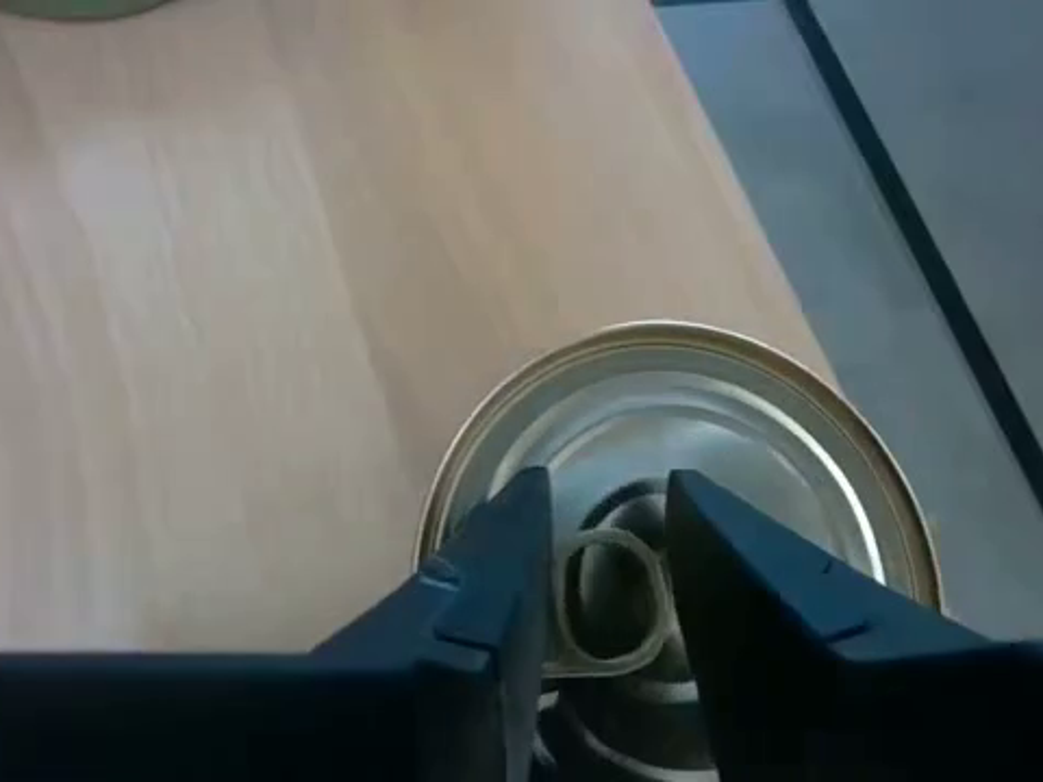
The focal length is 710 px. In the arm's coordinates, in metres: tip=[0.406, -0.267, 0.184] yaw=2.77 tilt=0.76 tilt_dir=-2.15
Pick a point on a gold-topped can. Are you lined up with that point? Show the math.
Gold-topped can: at (776, 446)
Where the gripper would land if lowered straight down: (580, 543)
Offset right in the picture ≈ 0.023 m
Offset up in the picture ≈ 0.010 m
Picture right, in the arm's axes = (cos(yaw), sin(yaw)) = (cos(2.77), sin(2.77)) = (-0.932, 0.363)
Picture up, in the arm's axes = (-sin(yaw), cos(yaw)) = (-0.363, -0.932)
Move = offset right × picture right + offset up × picture up = 0.023 × (-0.932, 0.363) + 0.010 × (-0.363, -0.932) = (-0.025, -0.001) m
Target = tip + move = (0.406, -0.267) + (-0.025, -0.001) = (0.381, -0.268) m
Distance to move = √((-0.025)² + (-0.001)²) = 0.025 m
Lined up (within 0.02 m)? 0.025 ≥ 0.02, so no
